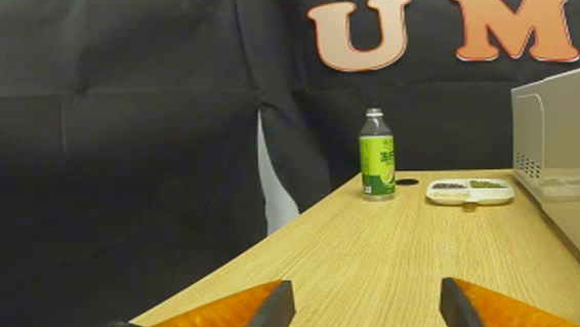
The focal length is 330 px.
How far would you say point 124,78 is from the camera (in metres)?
0.690

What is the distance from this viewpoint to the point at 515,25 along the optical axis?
2.206ft

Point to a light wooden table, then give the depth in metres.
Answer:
(371, 275), 0.313 metres

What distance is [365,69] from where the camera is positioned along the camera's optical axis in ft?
3.036

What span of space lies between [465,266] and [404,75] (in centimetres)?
72.2

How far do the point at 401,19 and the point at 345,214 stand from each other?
69.3 centimetres

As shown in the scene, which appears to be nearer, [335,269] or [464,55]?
[335,269]

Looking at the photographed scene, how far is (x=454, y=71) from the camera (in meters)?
0.793

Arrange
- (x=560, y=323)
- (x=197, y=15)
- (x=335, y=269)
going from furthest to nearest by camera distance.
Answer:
(x=197, y=15), (x=335, y=269), (x=560, y=323)

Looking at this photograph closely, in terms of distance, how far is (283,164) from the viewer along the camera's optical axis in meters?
1.159

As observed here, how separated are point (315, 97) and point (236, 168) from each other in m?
0.363

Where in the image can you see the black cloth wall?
(74, 121)

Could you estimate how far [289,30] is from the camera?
3.474 ft

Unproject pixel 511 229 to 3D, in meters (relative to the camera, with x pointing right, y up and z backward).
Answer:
(0.295, -0.106, -0.362)

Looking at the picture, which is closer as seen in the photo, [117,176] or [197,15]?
[117,176]

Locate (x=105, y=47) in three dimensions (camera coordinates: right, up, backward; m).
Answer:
(-0.446, 0.290, -0.631)

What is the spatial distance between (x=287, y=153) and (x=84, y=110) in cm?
71.2

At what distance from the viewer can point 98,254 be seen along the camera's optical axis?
1.975 feet

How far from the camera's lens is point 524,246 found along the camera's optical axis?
302 mm
